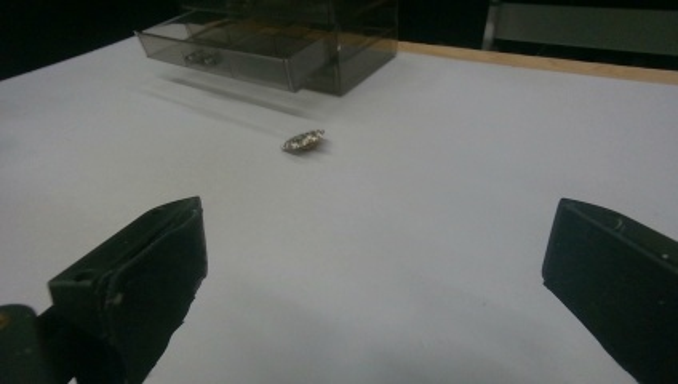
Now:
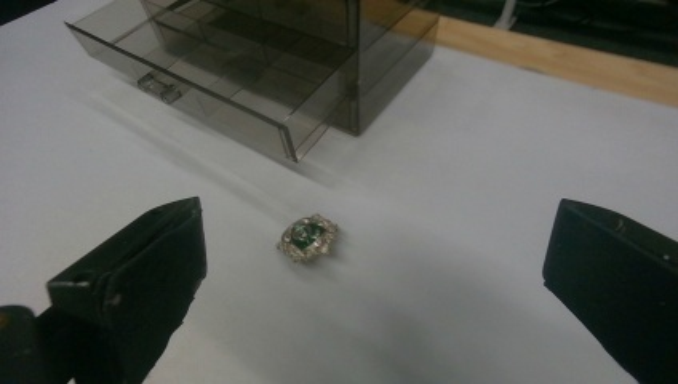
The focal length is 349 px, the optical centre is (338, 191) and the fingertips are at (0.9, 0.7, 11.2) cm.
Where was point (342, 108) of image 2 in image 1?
[328, 72]
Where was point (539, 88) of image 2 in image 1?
[474, 68]
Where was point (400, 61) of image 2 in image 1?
[371, 46]
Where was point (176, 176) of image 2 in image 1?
[206, 123]
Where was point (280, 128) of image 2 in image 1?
[284, 60]
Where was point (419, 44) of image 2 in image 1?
[384, 41]
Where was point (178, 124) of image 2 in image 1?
[209, 98]
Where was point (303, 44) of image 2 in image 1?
[299, 30]
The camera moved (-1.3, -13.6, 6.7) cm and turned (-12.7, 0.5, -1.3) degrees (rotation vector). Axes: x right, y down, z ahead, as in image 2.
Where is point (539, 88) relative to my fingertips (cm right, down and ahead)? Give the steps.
Same point in image 1: (474, 68)
Lens distortion: small
Corrected for the turn = (474, 68) rotated by (12.7, -0.5, 1.3) degrees = (489, -24)
Parallax in y = -24 - 88 = -112 px
Pixels from centre = -24 - 191 = -215 px
Depth = (focal length · move down - pixels from centre · move ahead) / parallax = (349 · (-13.6) - (-215) · 6.7) / (-112) = (-4746.4 - (-1440.5)) / (-112) = -3305.9 / (-112) = 29.5 cm
Right of the camera ≈ 17.1 cm
Down from the camera ≈ -8.8 cm
From the fingertips = (right, down, depth) - fingertips = (17.1, -8.8, 29.5) - (0.9, 0.7, 11.2) = (16.2, -9.5, 18.3) cm
Between the fingers? no
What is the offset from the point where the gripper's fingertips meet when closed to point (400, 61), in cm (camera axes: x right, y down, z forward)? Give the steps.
Same point in image 1: (371, 46)
Lens distortion: small
Corrected for the turn = (371, 46) rotated by (12.7, -0.5, 1.3) degrees = (377, -55)
Parallax in y = -55 - 61 = -116 px
Pixels from centre = -55 - 191 = -246 px
Depth = (focal length · move down - pixels from centre · move ahead) / parallax = (349 · (-13.6) - (-246) · 6.7) / (-116) = (-4746.4 - (-1648.2)) / (-116) = -3098.2 / (-116) = 26.7 cm
Right of the camera = (x - centre x) · depth / focal length = (400 - 338) · 26.7 / 349 = 4.7 cm
Down from the camera = (y - centre y) · depth / focal length = (61 - 191) · 26.7 / 349 = -9.9 cm
From the fingertips = (right, down, depth) - fingertips = (4.7, -9.9, 26.7) - (0.9, 0.7, 11.2) = (3.8, -10.6, 15.5) cm
Between the fingers? no
